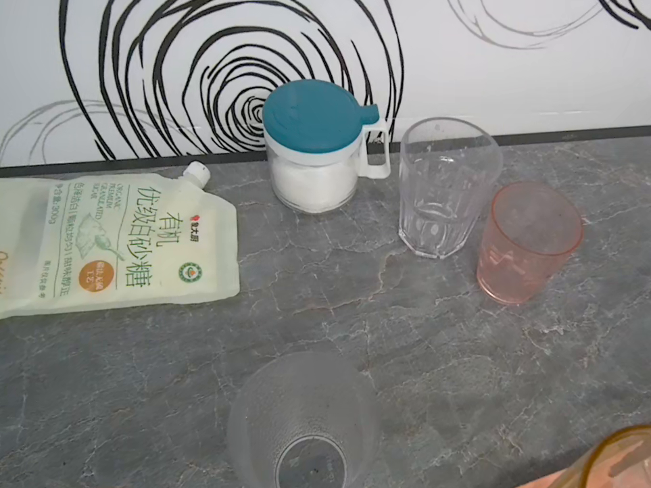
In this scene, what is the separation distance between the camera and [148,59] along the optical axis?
1.524ft

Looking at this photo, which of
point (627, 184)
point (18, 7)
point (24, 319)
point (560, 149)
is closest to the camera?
point (24, 319)

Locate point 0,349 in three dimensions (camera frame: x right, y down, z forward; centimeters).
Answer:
(-23.4, 7.5, 36.5)

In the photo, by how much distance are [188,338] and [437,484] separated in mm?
214

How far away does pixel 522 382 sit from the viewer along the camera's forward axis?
0.337m

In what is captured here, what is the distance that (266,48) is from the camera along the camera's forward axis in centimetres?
46.8

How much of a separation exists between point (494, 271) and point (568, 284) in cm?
9.2

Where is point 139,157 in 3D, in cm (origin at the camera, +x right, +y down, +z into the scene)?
(-18.9, -8.1, 52.3)

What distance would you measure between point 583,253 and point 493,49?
22.4 centimetres

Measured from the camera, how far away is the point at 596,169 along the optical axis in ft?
1.603

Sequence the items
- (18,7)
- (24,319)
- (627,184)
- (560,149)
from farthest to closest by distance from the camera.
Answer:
(560,149) → (627,184) → (18,7) → (24,319)

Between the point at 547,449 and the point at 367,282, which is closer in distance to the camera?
the point at 547,449

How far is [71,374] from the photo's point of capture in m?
0.352

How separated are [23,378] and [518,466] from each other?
0.361m

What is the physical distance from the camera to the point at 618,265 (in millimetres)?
408

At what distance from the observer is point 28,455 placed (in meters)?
0.317

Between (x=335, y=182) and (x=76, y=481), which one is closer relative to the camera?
(x=76, y=481)

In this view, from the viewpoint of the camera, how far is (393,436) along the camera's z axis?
12.42 inches

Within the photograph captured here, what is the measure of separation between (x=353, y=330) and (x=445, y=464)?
0.398 feet

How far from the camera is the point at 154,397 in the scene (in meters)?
0.339

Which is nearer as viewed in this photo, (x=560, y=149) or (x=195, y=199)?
(x=195, y=199)

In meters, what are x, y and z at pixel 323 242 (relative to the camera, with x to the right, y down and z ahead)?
(0.001, 0.001, 0.424)

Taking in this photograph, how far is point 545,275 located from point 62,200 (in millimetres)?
408
